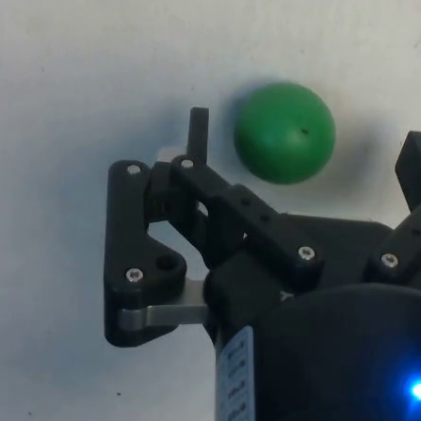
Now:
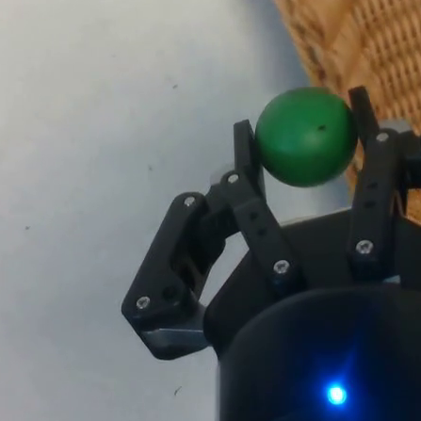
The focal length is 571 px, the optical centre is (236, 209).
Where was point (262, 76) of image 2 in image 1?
out of view
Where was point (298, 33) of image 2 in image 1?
out of view
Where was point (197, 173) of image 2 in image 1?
out of view
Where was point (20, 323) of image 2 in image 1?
[6, 86]
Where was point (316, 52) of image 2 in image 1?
out of view
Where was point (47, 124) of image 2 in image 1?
out of view
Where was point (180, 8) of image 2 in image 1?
out of view
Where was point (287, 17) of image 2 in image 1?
out of view
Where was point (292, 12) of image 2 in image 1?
out of view
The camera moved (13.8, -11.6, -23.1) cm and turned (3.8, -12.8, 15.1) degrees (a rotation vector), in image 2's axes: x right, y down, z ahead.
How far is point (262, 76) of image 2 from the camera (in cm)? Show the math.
In image 1: out of view, so can't triangulate
Estimated depth ≈ 37.2 cm
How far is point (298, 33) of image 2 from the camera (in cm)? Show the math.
In image 1: out of view, so can't triangulate
Estimated depth ≈ 29.5 cm
